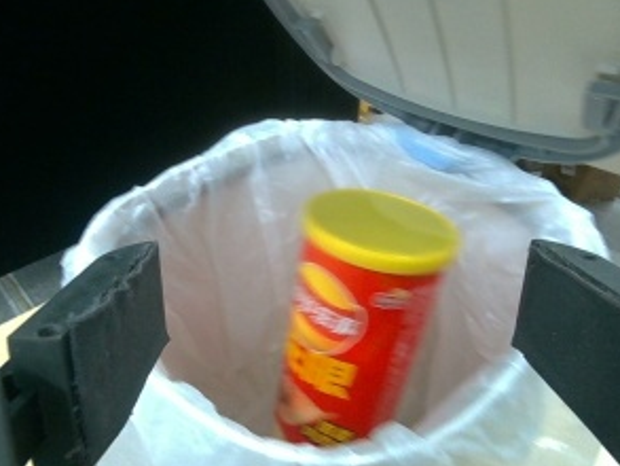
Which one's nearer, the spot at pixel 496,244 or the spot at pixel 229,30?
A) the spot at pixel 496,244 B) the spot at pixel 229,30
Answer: A
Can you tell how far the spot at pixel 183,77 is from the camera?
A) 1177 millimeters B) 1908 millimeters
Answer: A
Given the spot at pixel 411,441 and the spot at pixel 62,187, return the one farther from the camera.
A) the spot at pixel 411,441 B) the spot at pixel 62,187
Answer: B
